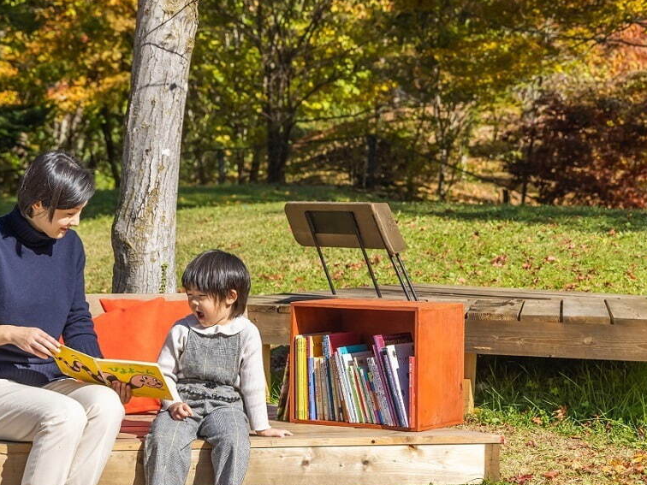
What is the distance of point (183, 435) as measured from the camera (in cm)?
455

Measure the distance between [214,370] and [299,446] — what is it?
19.1 inches

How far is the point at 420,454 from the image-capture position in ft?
16.0

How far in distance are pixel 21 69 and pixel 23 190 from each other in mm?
15577

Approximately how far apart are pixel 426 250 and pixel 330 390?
237 inches

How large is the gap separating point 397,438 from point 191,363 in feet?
3.15

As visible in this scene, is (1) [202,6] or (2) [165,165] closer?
(2) [165,165]

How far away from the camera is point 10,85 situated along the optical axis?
20.2m

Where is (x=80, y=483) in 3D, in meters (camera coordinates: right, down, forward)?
(-0.95, 0.95, 4.31)

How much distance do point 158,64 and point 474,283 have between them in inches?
162

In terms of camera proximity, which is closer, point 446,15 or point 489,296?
point 489,296

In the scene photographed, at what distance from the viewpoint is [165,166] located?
664 cm

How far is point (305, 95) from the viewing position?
1940 cm

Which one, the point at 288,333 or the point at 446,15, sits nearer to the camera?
the point at 288,333

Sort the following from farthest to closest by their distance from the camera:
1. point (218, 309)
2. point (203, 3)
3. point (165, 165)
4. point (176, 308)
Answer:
point (203, 3) > point (165, 165) > point (176, 308) > point (218, 309)

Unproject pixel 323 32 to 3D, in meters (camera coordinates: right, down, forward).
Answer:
(0.01, -3.70, 19.42)

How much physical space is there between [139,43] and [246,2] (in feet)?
41.6

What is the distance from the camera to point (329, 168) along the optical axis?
22.1 metres

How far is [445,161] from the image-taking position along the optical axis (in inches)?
828

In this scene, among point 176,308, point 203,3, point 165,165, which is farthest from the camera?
point 203,3

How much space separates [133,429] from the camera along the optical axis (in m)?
4.80

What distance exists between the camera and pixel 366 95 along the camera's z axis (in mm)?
19422

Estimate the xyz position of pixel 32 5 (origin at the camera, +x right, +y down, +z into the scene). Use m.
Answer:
(-5.37, -4.38, 20.17)
